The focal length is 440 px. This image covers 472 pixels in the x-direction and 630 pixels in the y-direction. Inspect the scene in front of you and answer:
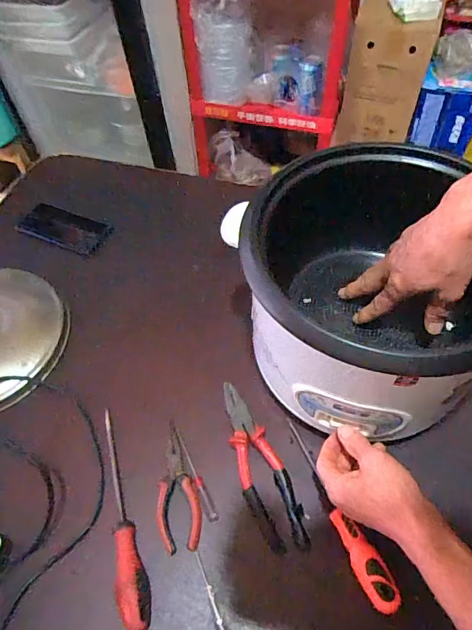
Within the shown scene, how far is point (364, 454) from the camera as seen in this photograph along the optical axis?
1.466 ft

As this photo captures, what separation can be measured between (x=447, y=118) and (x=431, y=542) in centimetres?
117.3

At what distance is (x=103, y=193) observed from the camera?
0.831 metres

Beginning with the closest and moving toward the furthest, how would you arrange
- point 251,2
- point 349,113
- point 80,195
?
point 80,195 → point 251,2 → point 349,113

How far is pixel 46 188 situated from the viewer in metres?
0.808

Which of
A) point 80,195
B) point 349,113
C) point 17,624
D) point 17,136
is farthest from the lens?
point 17,136

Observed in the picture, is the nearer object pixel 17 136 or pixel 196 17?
pixel 196 17

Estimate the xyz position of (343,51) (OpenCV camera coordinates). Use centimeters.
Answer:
(28.7, -70.3, 117.8)

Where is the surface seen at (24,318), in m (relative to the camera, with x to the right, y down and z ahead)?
(-0.370, 0.007, 0.772)

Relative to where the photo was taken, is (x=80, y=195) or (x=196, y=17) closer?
(x=80, y=195)

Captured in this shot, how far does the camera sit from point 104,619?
1.581ft

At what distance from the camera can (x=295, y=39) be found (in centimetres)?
118.6

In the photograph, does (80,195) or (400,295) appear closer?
(400,295)

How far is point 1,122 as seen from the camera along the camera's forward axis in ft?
4.579

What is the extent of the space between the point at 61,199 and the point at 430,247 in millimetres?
653

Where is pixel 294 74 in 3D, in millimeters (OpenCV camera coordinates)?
(164, -679, 1248)

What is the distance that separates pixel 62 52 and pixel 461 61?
1065 millimetres

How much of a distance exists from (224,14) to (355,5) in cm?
33.3

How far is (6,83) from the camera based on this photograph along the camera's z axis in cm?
131.9

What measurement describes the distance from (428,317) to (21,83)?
137.6cm

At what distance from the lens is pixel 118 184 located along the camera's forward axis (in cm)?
83.9

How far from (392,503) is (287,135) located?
1.295 metres

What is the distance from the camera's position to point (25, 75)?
129.4 cm
